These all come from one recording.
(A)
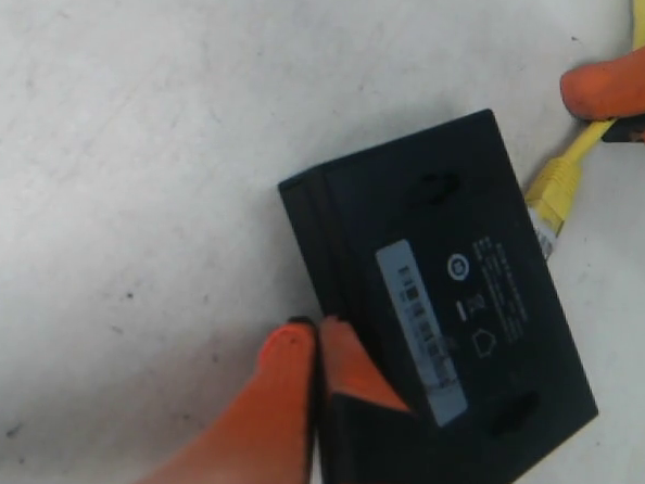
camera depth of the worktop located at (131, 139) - 0.114 m
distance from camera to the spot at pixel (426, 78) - 0.151 m
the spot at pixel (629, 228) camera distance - 0.184 m
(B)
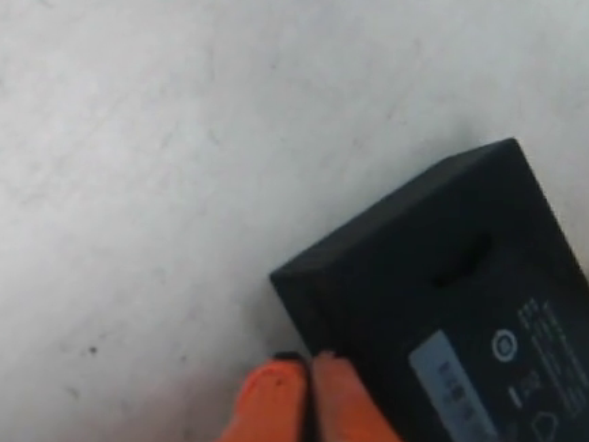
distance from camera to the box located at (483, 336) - 0.118 m
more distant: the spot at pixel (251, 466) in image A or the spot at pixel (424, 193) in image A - the spot at pixel (424, 193) in image A
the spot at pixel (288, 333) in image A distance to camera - 0.106 m
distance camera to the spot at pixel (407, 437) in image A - 0.075 m
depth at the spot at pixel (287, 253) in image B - 0.132 m
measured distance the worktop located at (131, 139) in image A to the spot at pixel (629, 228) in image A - 0.161 m
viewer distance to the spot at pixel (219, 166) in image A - 0.122 m
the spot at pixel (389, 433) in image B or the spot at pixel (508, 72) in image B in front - the spot at pixel (389, 433) in image B
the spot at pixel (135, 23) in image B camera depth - 0.124 m
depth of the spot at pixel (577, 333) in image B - 0.128 m
